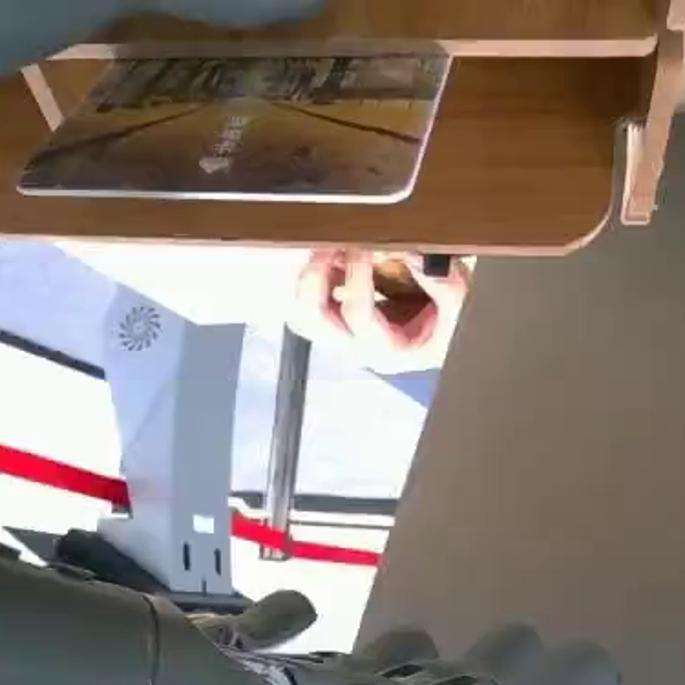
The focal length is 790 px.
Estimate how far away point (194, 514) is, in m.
1.38
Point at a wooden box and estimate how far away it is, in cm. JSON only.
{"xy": [508, 200], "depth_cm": 14.2}
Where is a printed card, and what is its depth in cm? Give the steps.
Position in the image: (242, 123)
Edges: (55, 125), (432, 125)
Size in the image = 432 - 55 = 377 px
Real size ≈ 5.7 cm
Depth = focal length * real size / size in the image = 790 * 5.7 / 377 = 11.9 cm
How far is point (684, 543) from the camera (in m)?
0.20
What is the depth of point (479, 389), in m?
0.26
